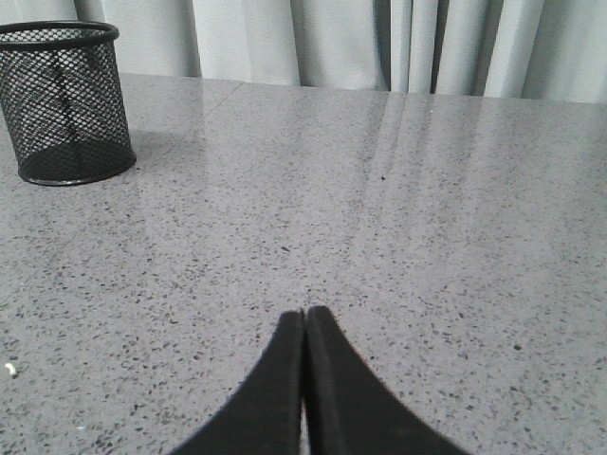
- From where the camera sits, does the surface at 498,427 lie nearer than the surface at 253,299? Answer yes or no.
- Yes.
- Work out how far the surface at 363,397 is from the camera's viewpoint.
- About 7.4 centimeters.
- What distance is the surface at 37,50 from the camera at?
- About 27.8 centimeters.
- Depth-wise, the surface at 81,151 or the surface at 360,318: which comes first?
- The surface at 360,318.
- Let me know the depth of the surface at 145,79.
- About 58.5 centimeters.
